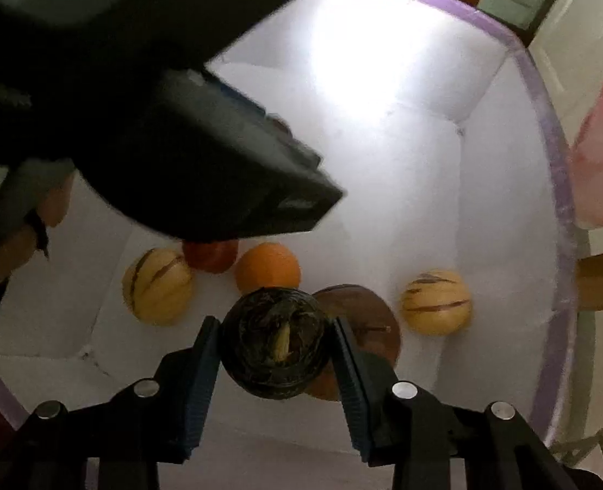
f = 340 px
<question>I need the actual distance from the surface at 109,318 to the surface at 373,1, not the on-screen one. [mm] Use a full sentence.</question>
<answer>Going straight from the surface at 109,318 to the surface at 373,1 covers 297 mm.</answer>
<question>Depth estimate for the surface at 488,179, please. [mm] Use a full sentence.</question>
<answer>The surface at 488,179 sits 211 mm from the camera.</answer>
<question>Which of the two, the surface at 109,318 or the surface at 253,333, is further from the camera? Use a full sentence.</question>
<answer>Between the surface at 109,318 and the surface at 253,333, the one lying at greater depth is the surface at 109,318.</answer>
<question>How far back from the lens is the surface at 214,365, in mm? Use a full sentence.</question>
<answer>The depth of the surface at 214,365 is 102 mm.</answer>
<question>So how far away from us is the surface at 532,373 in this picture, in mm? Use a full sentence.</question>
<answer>The range from the camera to the surface at 532,373 is 116 mm.</answer>
